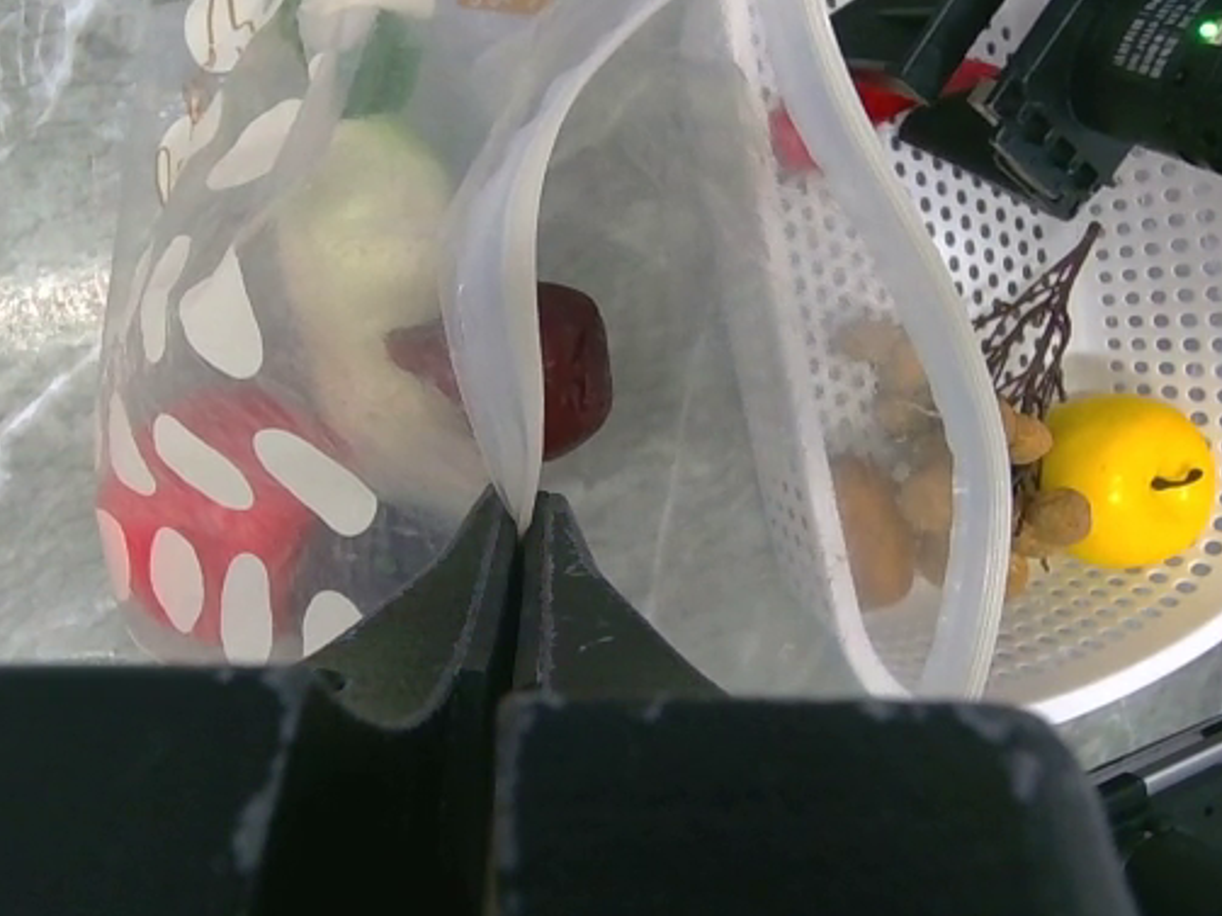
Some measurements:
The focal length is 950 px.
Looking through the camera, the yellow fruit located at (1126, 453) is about 40.4 cm away.
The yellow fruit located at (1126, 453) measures 7.4 cm across.
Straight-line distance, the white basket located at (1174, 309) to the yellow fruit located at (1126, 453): 8.2 cm.
